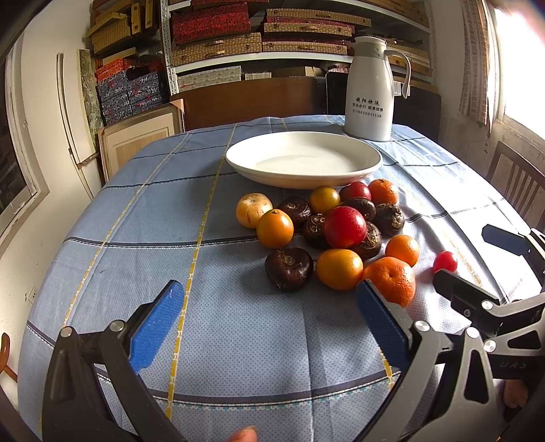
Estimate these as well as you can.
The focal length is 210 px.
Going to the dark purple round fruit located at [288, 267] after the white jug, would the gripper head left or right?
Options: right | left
left

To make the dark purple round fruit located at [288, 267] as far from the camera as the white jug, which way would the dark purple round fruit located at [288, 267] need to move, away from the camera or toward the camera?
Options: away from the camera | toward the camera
away from the camera

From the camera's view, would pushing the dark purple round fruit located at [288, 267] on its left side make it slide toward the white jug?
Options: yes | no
yes

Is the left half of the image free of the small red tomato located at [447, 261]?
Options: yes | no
yes

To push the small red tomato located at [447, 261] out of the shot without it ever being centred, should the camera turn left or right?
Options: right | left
left

